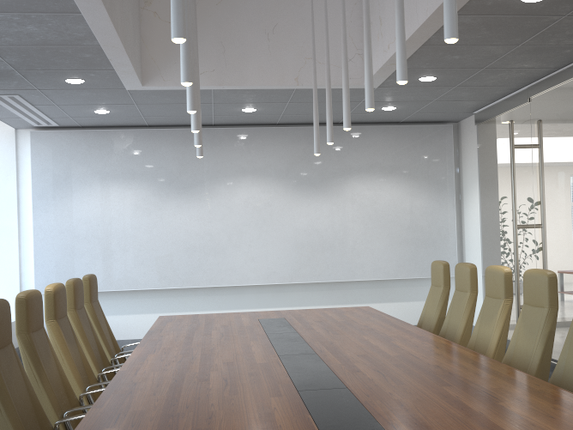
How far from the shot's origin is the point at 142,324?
11.9 meters

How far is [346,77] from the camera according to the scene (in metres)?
6.73

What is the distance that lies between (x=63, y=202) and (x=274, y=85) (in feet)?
14.4

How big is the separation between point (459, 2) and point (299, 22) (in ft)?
11.1

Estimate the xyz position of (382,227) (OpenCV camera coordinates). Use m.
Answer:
(1.53, 0.21, 12.12)

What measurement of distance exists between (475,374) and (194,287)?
8257 mm

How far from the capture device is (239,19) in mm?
9008

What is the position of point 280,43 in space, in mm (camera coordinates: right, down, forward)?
(-73, -2027, 9041)

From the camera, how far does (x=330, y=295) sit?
40.1ft

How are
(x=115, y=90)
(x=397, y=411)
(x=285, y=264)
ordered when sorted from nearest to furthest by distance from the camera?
1. (x=397, y=411)
2. (x=115, y=90)
3. (x=285, y=264)

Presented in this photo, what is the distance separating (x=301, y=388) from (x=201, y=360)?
1.28 m

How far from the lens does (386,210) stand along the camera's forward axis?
39.8ft

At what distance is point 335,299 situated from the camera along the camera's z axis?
12218mm

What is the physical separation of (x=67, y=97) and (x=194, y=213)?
3.05m

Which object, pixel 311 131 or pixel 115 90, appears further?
pixel 311 131

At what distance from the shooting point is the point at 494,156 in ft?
35.4

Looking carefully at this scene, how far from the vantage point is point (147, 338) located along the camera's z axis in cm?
632

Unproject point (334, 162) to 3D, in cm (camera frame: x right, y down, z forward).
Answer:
(77, -83, 1209)

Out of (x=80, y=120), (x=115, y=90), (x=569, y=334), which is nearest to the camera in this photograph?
(x=569, y=334)

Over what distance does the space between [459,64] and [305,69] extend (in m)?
1.85

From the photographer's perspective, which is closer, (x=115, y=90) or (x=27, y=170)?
(x=115, y=90)

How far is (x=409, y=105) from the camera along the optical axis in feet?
35.1
